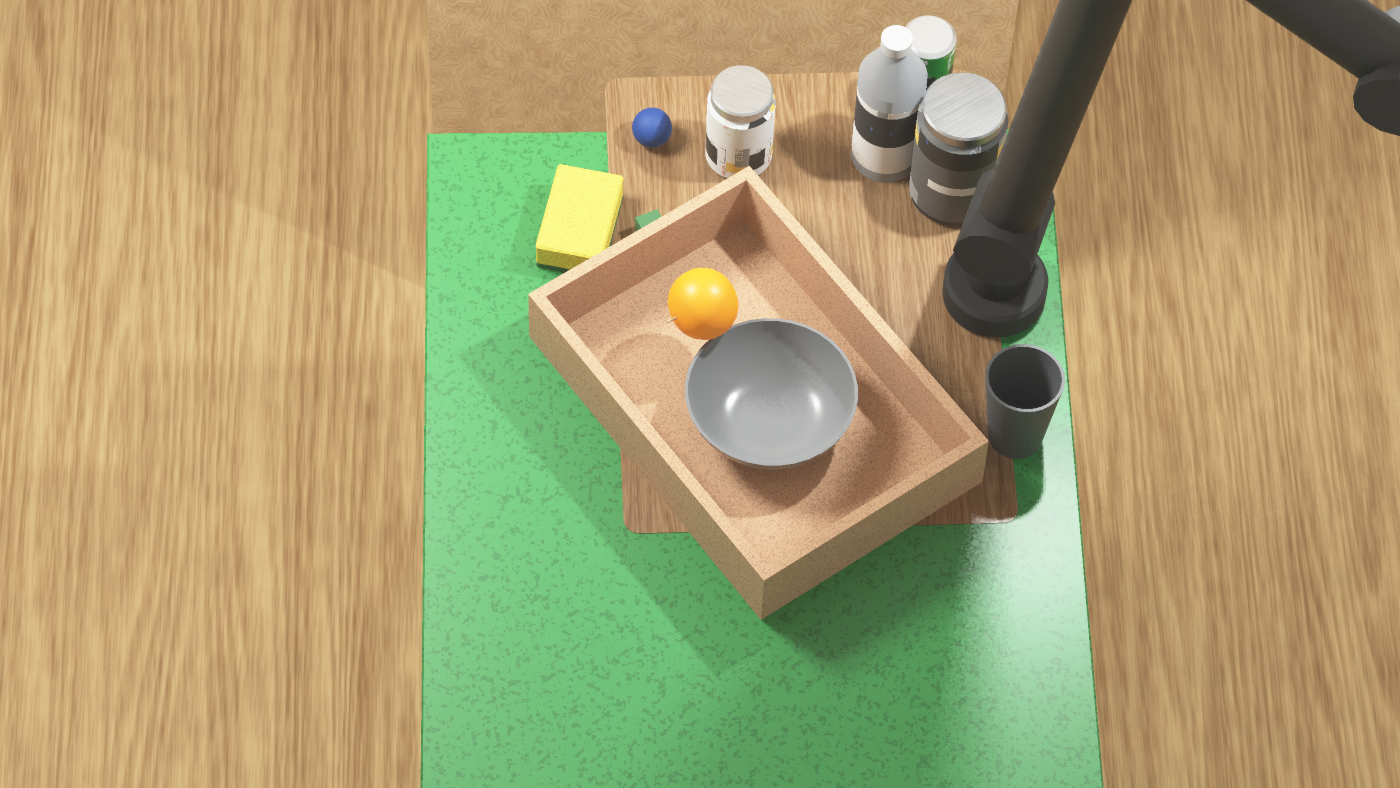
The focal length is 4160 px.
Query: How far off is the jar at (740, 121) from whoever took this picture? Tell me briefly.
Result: Maybe 404 cm.
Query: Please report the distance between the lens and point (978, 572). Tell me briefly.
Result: I'd say 390 cm.
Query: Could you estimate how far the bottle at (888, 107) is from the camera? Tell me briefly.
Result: It's 402 cm away.
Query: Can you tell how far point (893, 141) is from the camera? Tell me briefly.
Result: Maybe 407 cm.
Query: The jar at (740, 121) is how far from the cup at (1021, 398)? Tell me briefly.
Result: 39 cm
